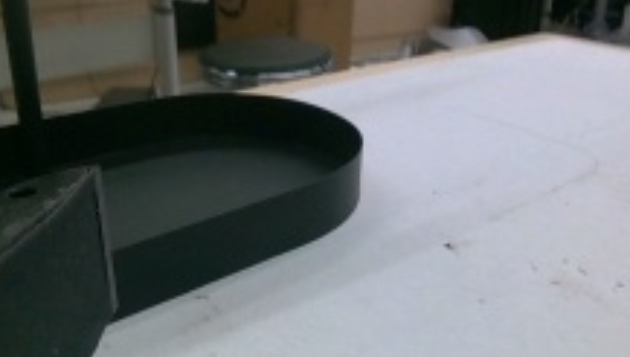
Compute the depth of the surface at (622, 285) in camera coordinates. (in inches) Looks like 10.5 in.
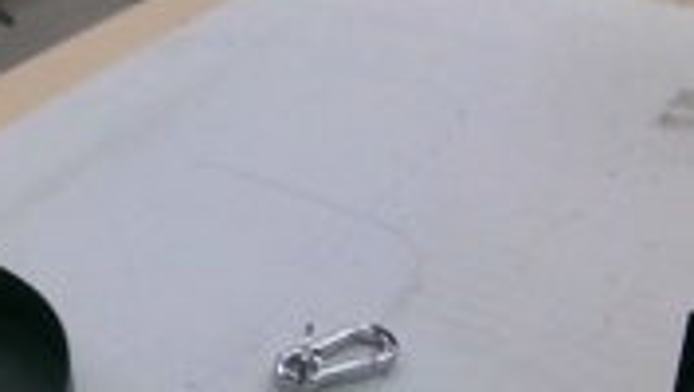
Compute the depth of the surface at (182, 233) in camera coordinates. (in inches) Looks like 14.9 in.
